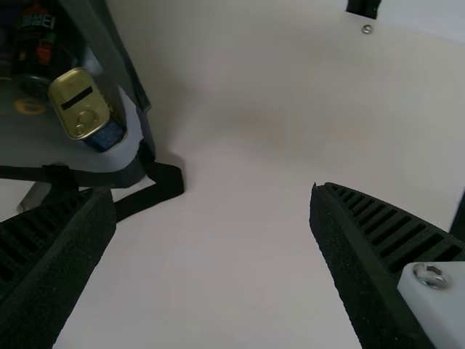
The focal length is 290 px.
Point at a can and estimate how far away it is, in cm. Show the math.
Pixel: (89, 120)
Edges: (59, 76), (108, 149)
Apparent span = sqrt((108 - 59)**2 + (149 - 76)**2) = 88 px
Real span ~ 10.8 cm
Distance from the camera = focal length * real span / apparent span = 290 * 10.8 / 88 = 35.6 cm
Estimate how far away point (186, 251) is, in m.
0.314
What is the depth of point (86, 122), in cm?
32.7
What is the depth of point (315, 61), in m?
0.356
